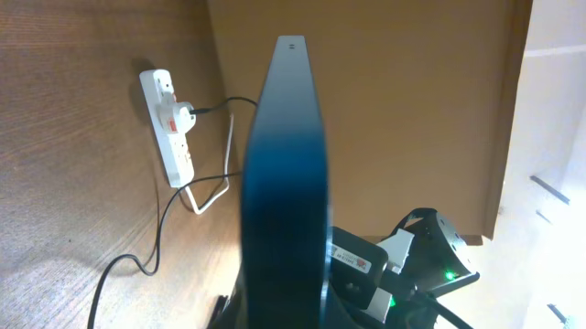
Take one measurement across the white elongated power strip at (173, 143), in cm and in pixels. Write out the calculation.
Physical size: about 20.4 cm
Edge pixels: (153, 71), (185, 184)
Size in pixels = sqrt((185 - 153)^2 + (184 - 71)^2) = 117 px
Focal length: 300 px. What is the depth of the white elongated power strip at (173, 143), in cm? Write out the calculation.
Distance = focal length * physical size / size in pixels = 300 * 20.4 / 117 = 52.3 cm
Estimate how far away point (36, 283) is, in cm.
28.5
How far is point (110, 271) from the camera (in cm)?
37.9
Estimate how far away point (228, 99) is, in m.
0.88
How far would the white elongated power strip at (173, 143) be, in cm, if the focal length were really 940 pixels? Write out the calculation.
Distance = focal length * physical size / size in pixels = 940 * 20.4 / 117 = 163.9 cm
